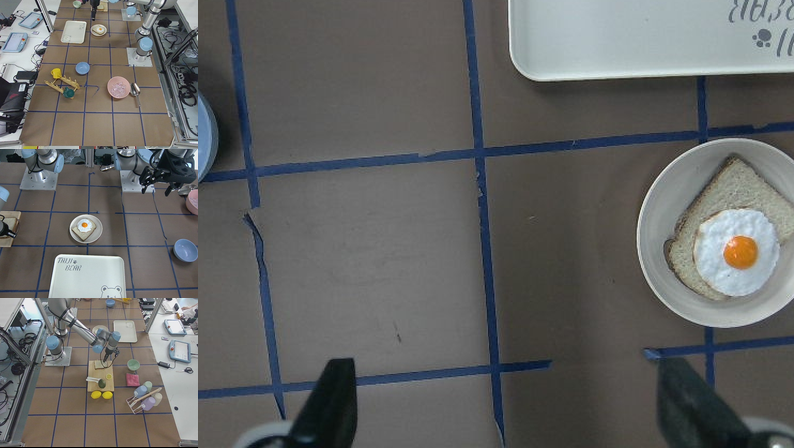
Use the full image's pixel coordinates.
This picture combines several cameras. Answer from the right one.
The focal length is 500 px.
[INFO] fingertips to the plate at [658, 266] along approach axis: 36.4 cm
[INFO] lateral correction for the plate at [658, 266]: right
